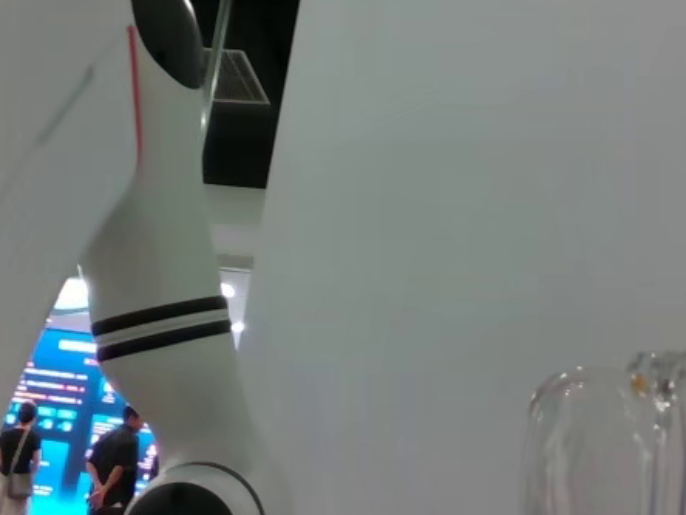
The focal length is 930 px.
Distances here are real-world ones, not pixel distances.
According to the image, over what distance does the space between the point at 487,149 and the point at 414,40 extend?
0.138 meters

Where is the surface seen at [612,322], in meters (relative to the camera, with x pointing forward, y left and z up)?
(0.783, -0.225, -0.054)

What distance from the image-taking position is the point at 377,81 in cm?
90.4

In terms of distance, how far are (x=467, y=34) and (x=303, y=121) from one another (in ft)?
0.583

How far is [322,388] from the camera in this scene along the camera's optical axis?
0.822 metres

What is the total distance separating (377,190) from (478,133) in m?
0.107

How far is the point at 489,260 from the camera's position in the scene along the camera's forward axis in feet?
2.702

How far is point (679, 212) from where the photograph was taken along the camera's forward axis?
79.8 cm

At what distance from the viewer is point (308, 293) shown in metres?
0.850

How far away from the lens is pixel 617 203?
812 millimetres

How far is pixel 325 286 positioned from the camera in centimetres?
84.9

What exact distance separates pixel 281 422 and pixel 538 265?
0.263 m

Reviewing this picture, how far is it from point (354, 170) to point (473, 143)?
11.3cm

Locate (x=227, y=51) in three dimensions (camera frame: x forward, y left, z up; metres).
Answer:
(4.567, 0.561, 1.003)

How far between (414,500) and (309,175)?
312 mm

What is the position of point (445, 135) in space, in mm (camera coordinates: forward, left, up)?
(870, -96, 114)

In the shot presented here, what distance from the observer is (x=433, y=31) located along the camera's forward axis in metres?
0.908

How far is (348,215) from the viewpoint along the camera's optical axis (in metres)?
0.865
